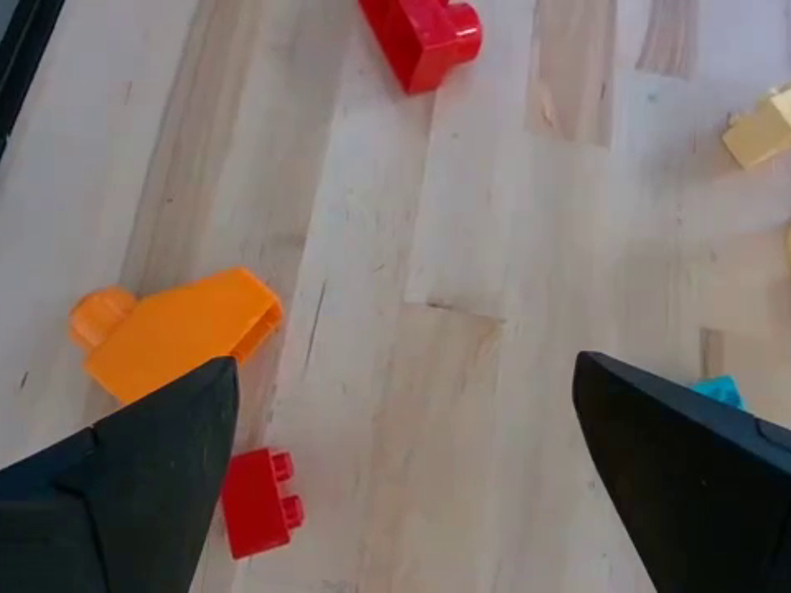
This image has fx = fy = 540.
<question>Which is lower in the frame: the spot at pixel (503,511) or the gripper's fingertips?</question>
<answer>the spot at pixel (503,511)</answer>
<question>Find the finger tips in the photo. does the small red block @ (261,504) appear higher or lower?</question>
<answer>lower</answer>
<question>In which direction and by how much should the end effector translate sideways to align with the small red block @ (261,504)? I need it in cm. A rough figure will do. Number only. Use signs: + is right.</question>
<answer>-5</answer>
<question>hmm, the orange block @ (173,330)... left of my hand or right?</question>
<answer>left</answer>
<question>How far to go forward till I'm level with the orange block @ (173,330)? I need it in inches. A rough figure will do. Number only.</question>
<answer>3</answer>
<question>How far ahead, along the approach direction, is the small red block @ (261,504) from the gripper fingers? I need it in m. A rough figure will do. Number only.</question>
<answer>0.05</answer>
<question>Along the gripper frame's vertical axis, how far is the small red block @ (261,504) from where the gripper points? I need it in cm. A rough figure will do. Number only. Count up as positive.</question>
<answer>-7</answer>
